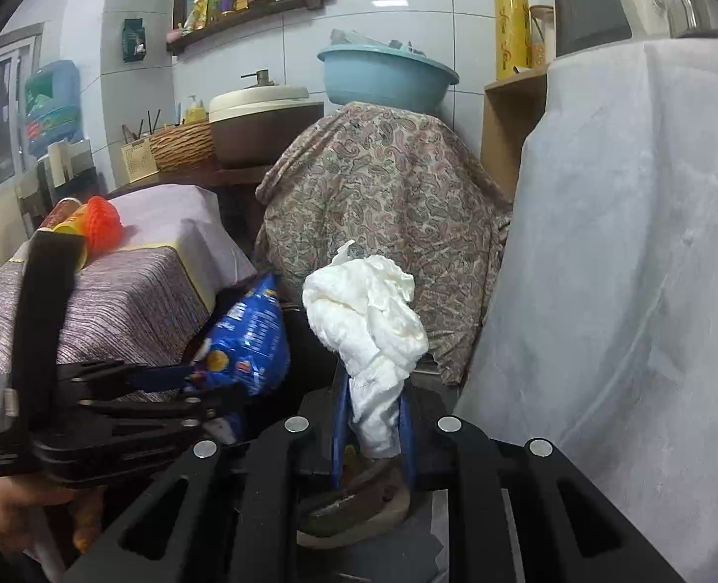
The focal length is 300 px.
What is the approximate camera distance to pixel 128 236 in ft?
1.099

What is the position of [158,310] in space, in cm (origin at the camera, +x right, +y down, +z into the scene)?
(-20.0, 1.9, 25.3)

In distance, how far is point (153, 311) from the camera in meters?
0.246

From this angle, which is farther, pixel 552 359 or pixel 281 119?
pixel 281 119

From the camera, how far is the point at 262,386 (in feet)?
0.659

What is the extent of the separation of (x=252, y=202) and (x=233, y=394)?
63.0 cm

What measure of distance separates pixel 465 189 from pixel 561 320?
0.433 m

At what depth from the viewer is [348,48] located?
18.87 inches

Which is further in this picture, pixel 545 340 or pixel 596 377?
pixel 545 340

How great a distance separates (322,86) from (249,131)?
1.638 feet

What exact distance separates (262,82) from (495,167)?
0.850m

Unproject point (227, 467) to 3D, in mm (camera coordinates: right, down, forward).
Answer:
(-35, 46, 64)

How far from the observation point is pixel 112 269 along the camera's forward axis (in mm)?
263

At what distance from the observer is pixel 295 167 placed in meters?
0.588

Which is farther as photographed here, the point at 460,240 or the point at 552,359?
the point at 460,240

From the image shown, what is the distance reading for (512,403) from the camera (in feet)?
0.881

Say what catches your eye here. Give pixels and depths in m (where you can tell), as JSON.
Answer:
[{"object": "crumpled white tissue", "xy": [371, 327], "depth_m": 0.098}, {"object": "purple-clothed table", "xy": [111, 303], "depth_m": 0.207}, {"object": "red cup", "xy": [101, 224]}, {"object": "white-draped counter", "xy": [641, 268]}]

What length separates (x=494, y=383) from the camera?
31.0 cm
